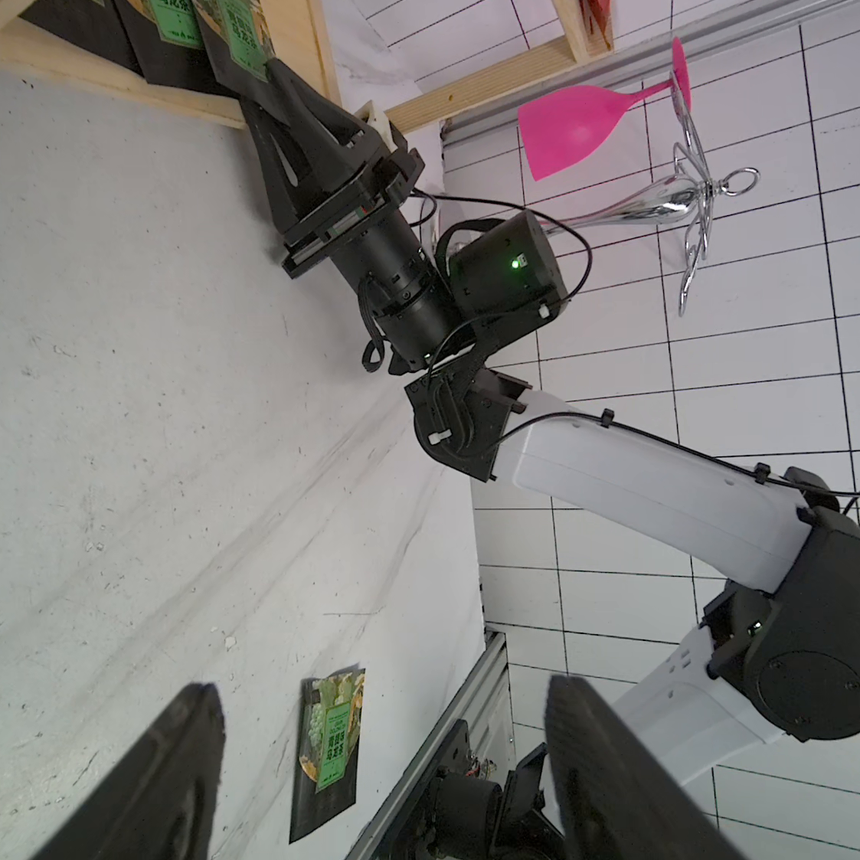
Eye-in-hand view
What planar nudge makes the fingers point straight at the black packet at (x=143, y=8) (inches)?
Answer:
left by 4.4 in, then up by 5.4 in
From the tips of the fingers, how far forward along the approach axis is the black packet at (x=143, y=8) (inches)?
Answer:
9.7 in
